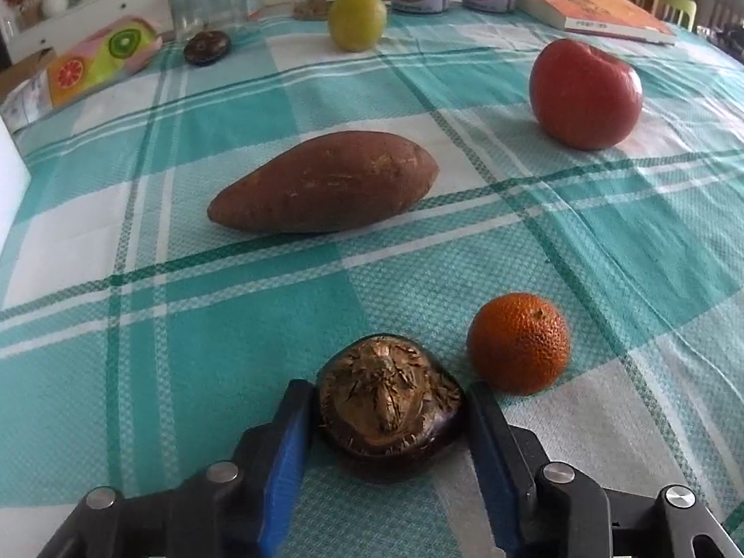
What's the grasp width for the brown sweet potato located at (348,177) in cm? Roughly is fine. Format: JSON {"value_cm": 4}
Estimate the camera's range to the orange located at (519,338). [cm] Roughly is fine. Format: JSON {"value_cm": 11}
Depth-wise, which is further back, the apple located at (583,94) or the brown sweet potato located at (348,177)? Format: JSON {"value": "apple"}
